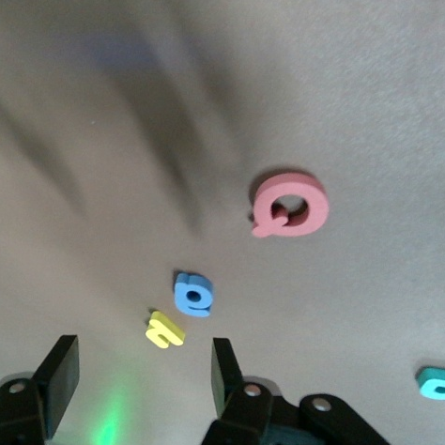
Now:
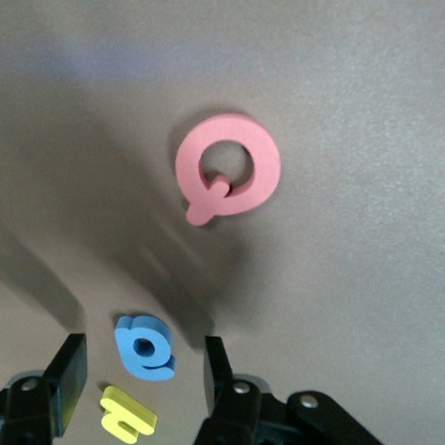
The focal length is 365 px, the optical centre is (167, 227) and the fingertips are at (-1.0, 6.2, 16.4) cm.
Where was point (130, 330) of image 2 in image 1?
[187, 285]
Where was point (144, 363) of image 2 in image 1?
[190, 305]
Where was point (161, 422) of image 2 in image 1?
[189, 339]
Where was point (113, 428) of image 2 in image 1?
[153, 337]
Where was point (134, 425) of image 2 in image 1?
[169, 338]
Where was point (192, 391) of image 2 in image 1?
[218, 325]
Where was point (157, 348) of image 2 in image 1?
[202, 298]
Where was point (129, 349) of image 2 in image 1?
[182, 295]
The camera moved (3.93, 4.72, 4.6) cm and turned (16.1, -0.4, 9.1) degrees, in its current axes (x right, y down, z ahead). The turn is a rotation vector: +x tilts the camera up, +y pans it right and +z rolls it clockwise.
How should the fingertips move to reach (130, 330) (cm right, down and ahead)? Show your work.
Same point in image 1: (187, 285)
Lens distortion: small
With the camera's turn undone = (187, 285) rotated by (-16.1, 0.4, -9.1) degrees = (210, 393)
Parallax in x = 210 - 130 = 80 px
Pixels from centre = 210 - 167 = 43 px
Depth = (focal length * move right - pixels from centre * move ahead) / parallax = (365 * 3.93 - 43 * 4.6) / 80 = (1434.45 - 197.8) / 80 = 1236.65 / 80 = 15.5 cm
Right of the camera = (x - centre x) * depth / focal length = (130 - 167) * 15.5 / 365 = -1.6 cm
Down from the camera = (y - centre y) * depth / focal length = (330 - 227) * 15.5 / 365 = 4.4 cm
From the fingertips = (right, down, depth) - fingertips = (-1.6, 4.4, 15.5) - (-1.0, 6.2, 16.4) = (-0.6, -1.8, -0.9) cm
If I closed now, would that point be between the fingertips? no
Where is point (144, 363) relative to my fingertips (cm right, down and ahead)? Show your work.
Same point in image 1: (190, 305)
Lens distortion: small
With the camera's turn undone = (190, 305) rotated by (-16.1, 0.4, -9.1) degrees = (217, 416)
Parallax in x = 217 - 144 = 73 px
Pixels from centre = 217 - 167 = 50 px
Depth = (focal length * move right - pixels from centre * move ahead) / parallax = (365 * 3.93 - 50 * 4.6) / 73 = (1434.45 - 230) / 73 = 1204.45 / 73 = 16.5 cm
Right of the camera = (x - centre x) * depth / focal length = (144 - 167) * 16.5 / 365 = -1.0 cm
Down from the camera = (y - centre y) * depth / focal length = (363 - 227) * 16.5 / 365 = 6.1 cm
From the fingertips = (right, down, depth) - fingertips = (-1.0, 6.1, 16.5) - (-1.0, 6.2, 16.4) = (0.0, -0.1, 0.1) cm
If I closed now, would that point be between the fingertips? yes
